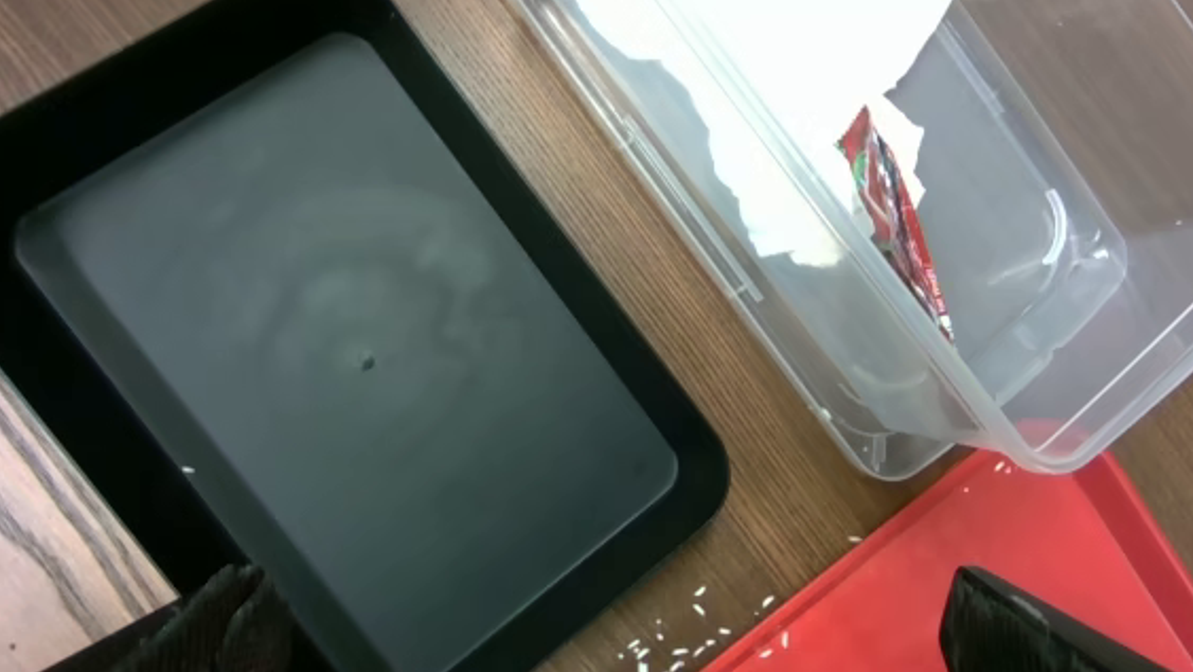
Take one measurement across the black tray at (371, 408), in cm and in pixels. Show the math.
Actual size: about 29.1 cm
Edges: (98, 65), (562, 639)
Apparent size = sqrt((562 - 98)^2 + (639 - 65)^2) = 738 px
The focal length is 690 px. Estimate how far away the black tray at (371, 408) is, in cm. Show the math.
Depth = focal length * actual size / apparent size = 690 * 29.1 / 738 = 27.2 cm
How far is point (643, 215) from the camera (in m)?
0.318
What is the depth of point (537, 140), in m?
0.311
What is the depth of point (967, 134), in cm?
34.9
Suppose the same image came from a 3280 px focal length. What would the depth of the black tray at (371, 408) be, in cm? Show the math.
Depth = focal length * actual size / apparent size = 3280 * 29.1 / 738 = 129.3 cm
